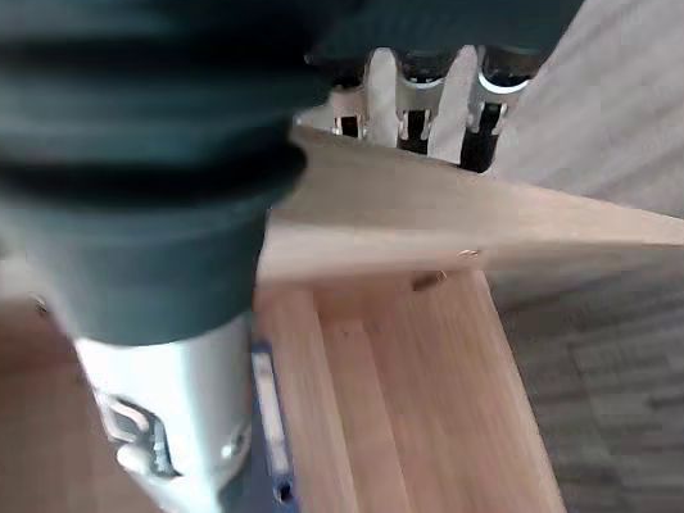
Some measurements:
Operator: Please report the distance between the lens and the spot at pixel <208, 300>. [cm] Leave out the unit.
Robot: 7.5
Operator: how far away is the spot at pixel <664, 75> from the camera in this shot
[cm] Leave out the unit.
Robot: 61.2
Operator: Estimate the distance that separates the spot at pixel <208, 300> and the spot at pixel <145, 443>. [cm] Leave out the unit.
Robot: 4.6
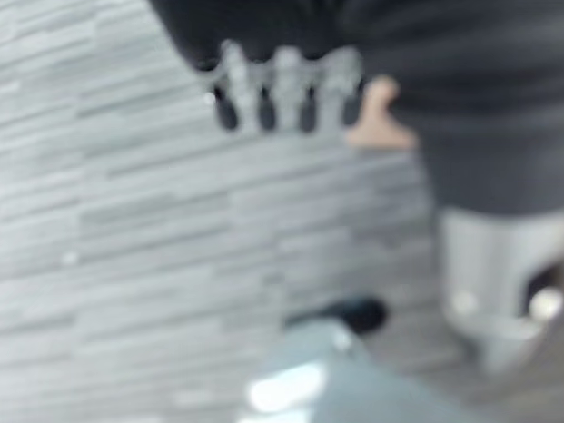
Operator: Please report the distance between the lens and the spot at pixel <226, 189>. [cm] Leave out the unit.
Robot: 62.7
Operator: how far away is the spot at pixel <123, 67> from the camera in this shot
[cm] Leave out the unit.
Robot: 84.4
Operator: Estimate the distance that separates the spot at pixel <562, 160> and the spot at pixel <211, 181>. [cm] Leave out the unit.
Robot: 60.4
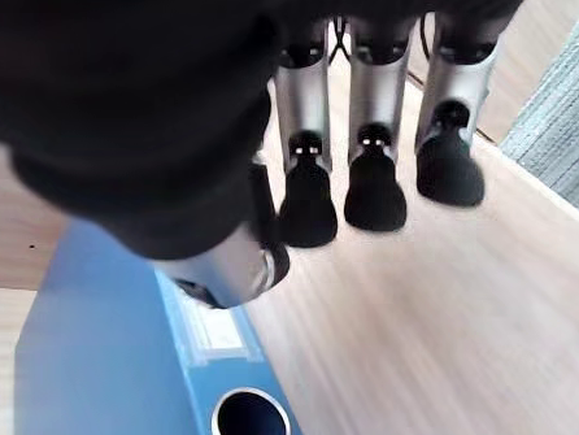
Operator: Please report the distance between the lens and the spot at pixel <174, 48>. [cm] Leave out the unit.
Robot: 5.7
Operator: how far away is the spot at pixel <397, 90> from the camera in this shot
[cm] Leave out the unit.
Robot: 13.9
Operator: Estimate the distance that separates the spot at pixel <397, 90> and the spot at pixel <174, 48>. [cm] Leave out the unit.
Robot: 9.8
